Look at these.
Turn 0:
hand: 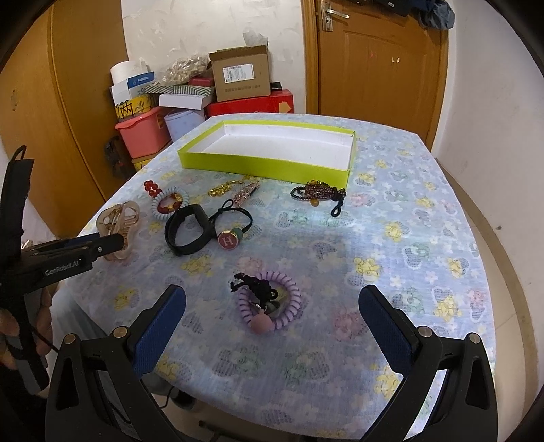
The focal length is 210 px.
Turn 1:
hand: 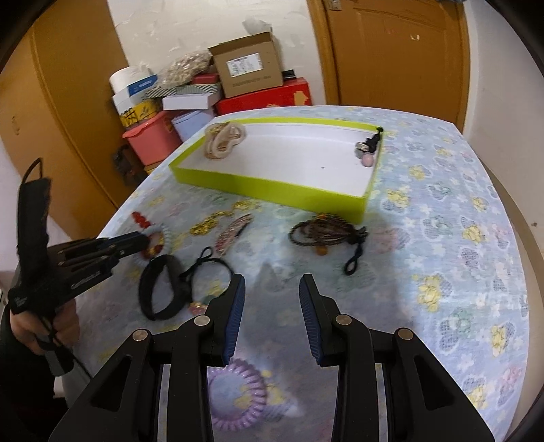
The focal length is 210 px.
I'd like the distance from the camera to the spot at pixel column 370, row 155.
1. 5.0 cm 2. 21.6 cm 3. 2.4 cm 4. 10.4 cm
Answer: 2. 21.6 cm
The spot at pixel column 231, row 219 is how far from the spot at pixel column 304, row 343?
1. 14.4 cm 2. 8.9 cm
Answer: 1. 14.4 cm
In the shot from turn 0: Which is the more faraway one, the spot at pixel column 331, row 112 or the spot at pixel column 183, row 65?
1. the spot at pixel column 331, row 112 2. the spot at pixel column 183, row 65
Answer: 1. the spot at pixel column 331, row 112
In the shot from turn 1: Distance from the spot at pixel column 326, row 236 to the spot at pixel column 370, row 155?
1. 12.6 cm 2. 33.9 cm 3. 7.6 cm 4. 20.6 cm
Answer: 1. 12.6 cm
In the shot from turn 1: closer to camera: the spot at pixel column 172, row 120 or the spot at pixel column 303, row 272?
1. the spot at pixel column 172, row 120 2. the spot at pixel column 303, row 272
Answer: 2. the spot at pixel column 303, row 272
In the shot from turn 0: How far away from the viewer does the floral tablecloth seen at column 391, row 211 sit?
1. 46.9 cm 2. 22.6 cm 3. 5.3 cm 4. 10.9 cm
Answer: 2. 22.6 cm
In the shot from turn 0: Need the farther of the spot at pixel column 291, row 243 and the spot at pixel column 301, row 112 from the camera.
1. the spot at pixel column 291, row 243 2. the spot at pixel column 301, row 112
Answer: 2. the spot at pixel column 301, row 112
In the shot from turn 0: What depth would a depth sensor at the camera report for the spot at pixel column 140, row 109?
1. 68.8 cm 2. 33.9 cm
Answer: 1. 68.8 cm
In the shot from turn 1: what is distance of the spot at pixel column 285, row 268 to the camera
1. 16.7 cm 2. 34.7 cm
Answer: 1. 16.7 cm
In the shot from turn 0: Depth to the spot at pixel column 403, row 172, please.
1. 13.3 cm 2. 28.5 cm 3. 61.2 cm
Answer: 2. 28.5 cm
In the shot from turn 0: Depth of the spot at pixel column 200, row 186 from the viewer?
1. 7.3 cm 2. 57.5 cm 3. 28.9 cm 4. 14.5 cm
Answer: 3. 28.9 cm
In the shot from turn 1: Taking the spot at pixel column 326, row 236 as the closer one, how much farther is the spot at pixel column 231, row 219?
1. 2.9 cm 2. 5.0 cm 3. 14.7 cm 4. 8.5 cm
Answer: 2. 5.0 cm
